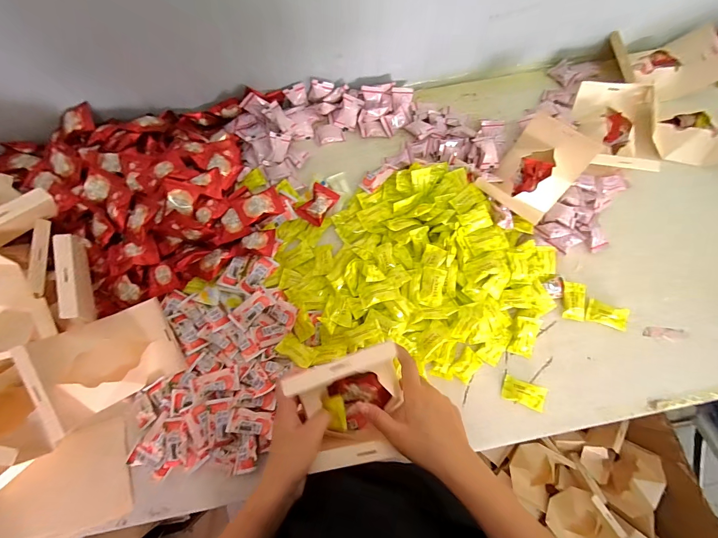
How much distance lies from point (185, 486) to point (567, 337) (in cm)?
65.1

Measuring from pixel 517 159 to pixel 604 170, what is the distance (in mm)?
198

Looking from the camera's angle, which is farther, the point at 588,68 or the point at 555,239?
the point at 588,68

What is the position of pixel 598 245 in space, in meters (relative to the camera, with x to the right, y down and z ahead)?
(0.432, -0.042, 0.575)

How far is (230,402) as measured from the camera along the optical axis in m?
0.497

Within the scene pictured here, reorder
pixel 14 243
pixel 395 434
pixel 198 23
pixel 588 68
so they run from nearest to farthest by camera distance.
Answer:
pixel 395 434 → pixel 14 243 → pixel 198 23 → pixel 588 68

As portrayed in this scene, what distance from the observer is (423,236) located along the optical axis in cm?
55.1

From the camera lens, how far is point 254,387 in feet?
1.611

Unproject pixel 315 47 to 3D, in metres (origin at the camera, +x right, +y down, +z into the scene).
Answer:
(-0.084, -0.423, 0.609)

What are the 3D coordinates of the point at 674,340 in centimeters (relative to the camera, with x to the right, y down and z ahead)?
(53.0, 12.0, 53.7)

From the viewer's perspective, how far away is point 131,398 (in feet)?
1.646

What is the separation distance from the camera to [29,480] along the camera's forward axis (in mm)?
473

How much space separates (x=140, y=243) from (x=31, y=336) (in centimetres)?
18.9

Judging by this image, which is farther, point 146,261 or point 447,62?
point 447,62

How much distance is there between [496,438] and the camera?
1.649ft

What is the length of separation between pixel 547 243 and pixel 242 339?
1.815ft

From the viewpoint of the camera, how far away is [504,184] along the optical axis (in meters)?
0.586

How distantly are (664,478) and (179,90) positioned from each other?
4.676ft

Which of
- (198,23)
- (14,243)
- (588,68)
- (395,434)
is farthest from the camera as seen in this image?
(588,68)

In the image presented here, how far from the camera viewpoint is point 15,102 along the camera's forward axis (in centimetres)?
67.7

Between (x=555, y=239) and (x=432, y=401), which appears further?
(x=555, y=239)

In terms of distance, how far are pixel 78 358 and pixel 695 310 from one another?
0.973m

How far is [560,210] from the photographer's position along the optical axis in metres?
0.582
